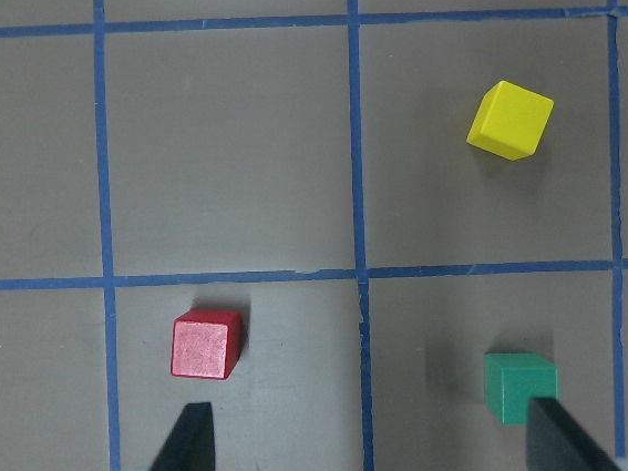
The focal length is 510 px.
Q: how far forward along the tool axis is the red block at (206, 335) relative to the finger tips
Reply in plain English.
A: The remaining forward travel before the fingers are even with the red block at (206, 335) is 26.9 cm.
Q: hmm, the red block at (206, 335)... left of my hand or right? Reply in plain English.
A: Relative to the end effector, the red block at (206, 335) falls on the left.
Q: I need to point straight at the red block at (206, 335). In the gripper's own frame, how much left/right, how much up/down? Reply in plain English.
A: Aligning the claw with the red block at (206, 335) in the gripper frame takes 11.6 cm left and 6.5 cm down.
